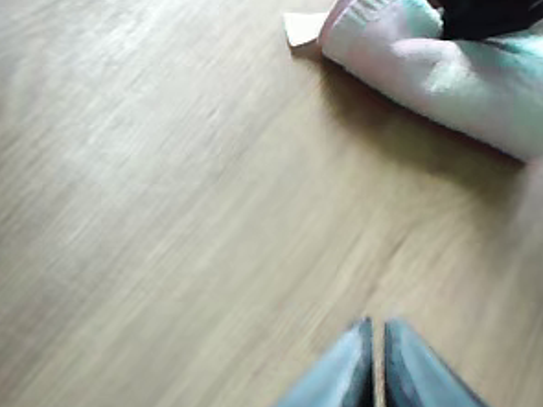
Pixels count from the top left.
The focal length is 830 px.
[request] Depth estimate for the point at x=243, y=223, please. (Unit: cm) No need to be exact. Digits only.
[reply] 35
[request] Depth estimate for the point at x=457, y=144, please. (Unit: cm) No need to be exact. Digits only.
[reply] 40
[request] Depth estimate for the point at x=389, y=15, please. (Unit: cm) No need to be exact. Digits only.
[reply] 39
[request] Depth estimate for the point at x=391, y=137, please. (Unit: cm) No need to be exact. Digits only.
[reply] 39
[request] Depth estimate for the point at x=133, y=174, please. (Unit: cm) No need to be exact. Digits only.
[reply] 35
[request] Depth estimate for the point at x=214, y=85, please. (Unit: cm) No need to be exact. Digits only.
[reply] 40
